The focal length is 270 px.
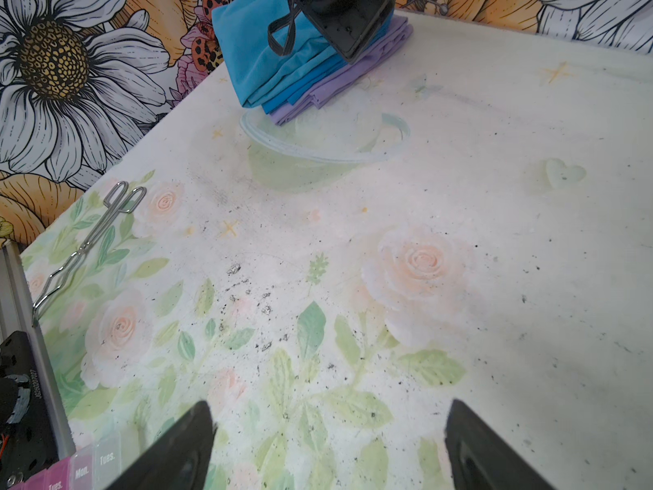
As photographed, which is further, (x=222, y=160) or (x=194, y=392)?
(x=222, y=160)

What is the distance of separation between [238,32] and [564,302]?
0.500 m

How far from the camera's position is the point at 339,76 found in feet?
1.319

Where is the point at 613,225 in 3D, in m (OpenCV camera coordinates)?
(0.251, -0.016, 0.238)

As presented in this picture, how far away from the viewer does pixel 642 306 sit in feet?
0.680

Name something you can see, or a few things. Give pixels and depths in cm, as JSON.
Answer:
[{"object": "bowl", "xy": [322, 140], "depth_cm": 38.4}]

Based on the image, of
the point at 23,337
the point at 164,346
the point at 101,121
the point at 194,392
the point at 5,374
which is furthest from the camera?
the point at 101,121

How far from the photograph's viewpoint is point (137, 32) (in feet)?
1.614

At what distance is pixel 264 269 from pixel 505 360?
24.7 centimetres

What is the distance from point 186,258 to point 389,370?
0.283 meters

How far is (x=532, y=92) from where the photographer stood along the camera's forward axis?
0.322 metres

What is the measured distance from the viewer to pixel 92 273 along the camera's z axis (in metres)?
0.401

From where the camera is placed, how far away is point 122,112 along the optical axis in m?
0.527

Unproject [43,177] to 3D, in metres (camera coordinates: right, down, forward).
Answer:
(-0.496, -0.111, 0.492)

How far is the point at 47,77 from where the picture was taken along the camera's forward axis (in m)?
0.444

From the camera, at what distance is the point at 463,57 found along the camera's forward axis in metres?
0.376

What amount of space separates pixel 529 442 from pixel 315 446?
6.43 inches

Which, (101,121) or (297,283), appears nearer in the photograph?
(297,283)
